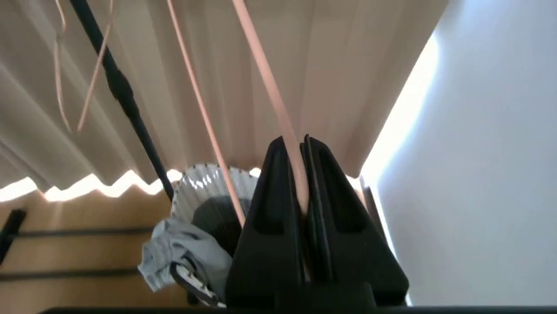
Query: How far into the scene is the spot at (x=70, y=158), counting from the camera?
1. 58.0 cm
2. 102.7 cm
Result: 2
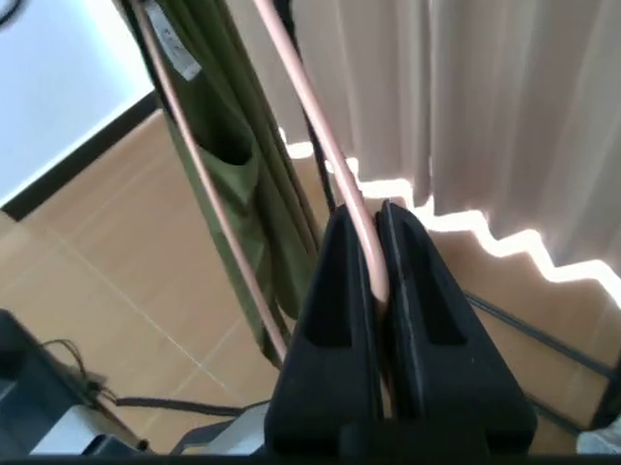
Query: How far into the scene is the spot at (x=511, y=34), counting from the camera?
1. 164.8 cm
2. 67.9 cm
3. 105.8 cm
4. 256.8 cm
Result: 2
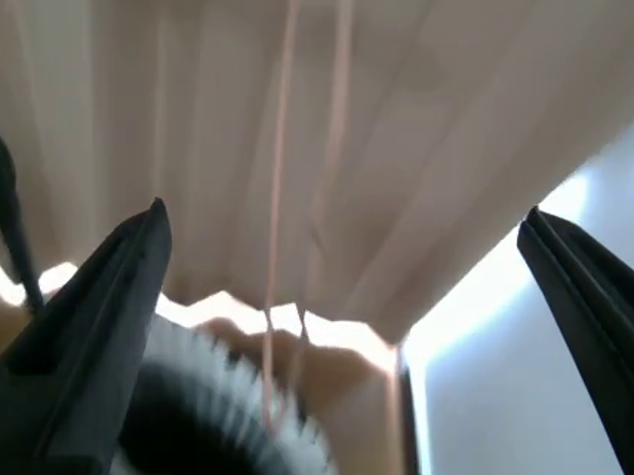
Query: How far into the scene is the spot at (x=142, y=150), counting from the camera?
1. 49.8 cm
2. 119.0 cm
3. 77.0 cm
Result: 3
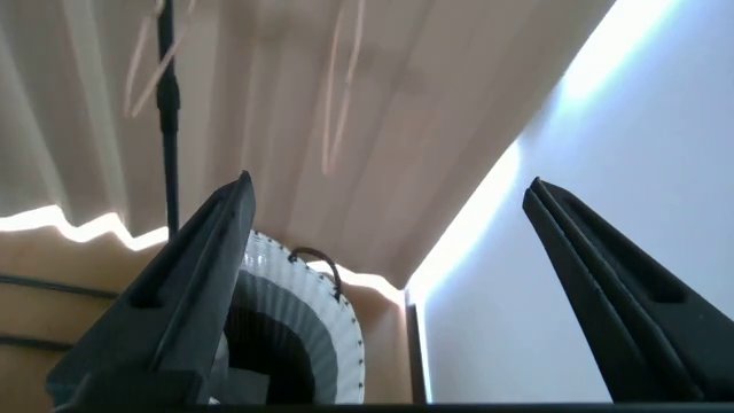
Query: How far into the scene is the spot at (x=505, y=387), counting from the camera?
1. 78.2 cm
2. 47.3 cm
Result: 1
